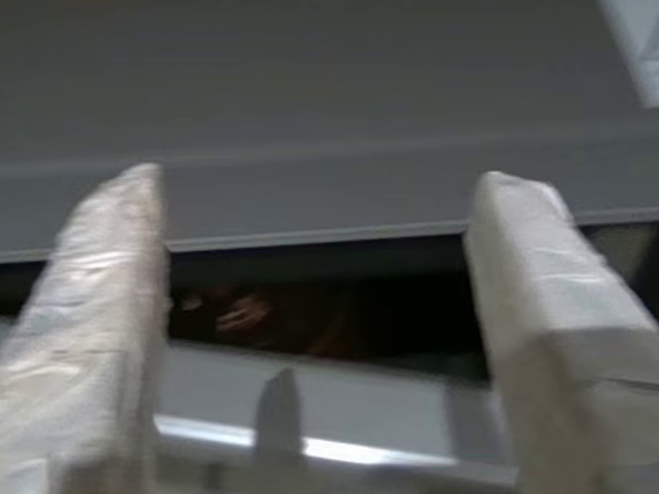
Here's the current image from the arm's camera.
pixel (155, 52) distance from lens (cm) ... 40
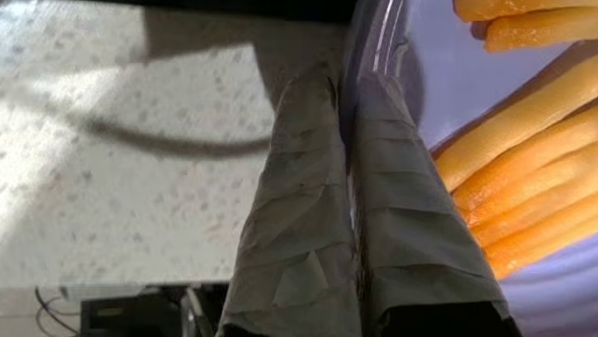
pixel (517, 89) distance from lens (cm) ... 16
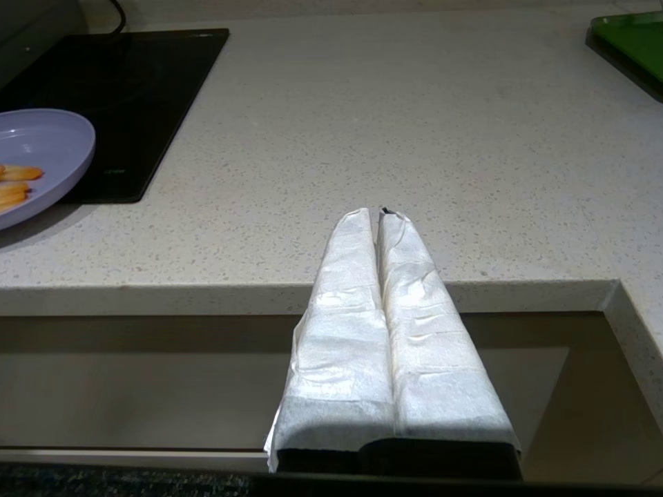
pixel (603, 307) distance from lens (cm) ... 30
